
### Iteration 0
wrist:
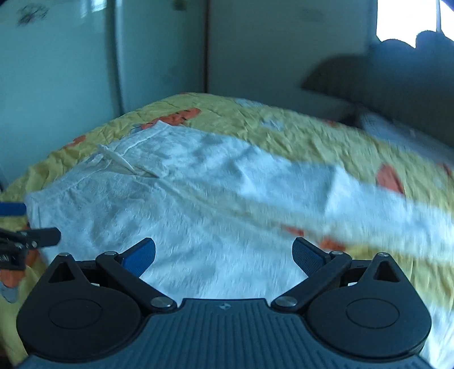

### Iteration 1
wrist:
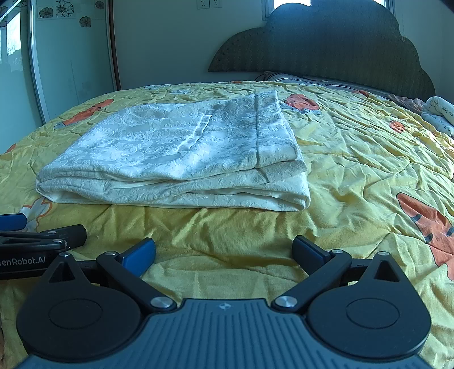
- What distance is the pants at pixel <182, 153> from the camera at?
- 7.6 inches
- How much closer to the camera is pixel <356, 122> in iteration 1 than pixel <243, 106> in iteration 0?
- 11.9 inches
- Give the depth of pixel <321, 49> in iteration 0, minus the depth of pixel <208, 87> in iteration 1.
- 16.0 inches
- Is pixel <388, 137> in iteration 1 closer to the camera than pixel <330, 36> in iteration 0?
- yep
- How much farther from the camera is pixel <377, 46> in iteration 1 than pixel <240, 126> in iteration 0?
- 18.3 inches
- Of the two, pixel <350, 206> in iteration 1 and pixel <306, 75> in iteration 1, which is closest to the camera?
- pixel <350, 206> in iteration 1
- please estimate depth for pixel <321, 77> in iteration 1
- 48.8 inches
